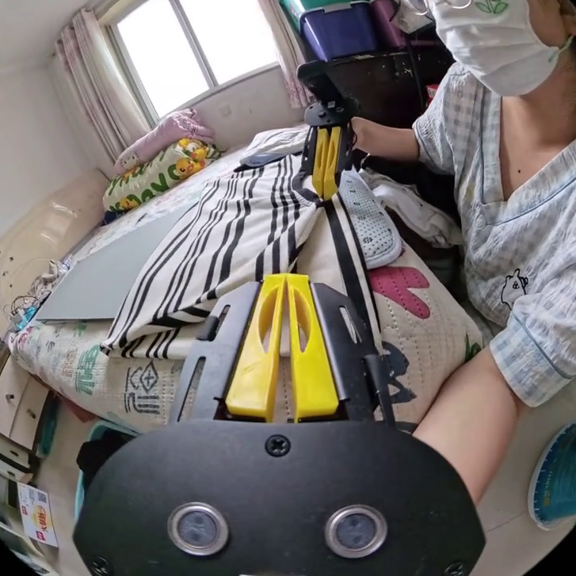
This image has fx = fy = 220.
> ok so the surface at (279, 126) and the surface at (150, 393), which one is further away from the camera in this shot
surface at (279, 126)
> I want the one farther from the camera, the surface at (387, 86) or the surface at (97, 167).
surface at (97, 167)
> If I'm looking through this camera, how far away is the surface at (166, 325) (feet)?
1.2
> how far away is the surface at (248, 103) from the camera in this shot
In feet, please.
6.7
